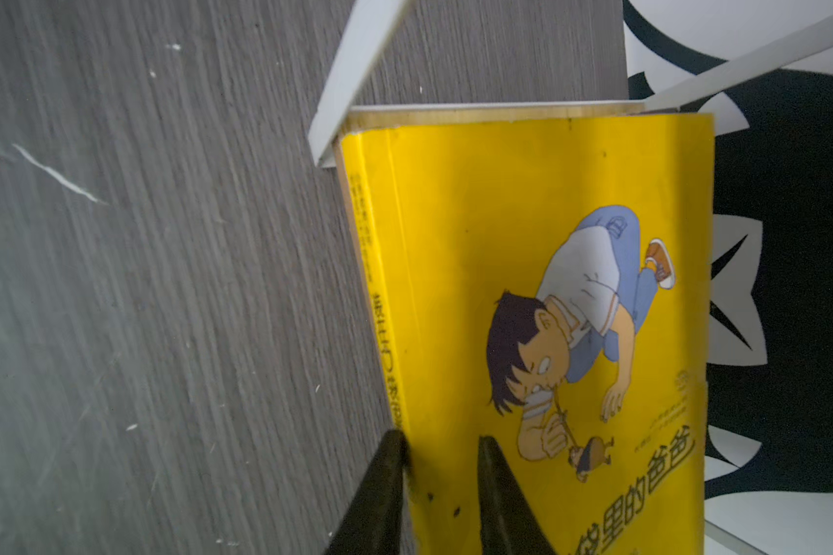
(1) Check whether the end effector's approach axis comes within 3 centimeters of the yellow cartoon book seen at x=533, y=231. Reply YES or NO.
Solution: NO
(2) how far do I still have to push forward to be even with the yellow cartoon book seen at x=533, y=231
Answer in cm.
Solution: 3.5 centimeters
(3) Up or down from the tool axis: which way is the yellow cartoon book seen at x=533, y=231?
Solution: up
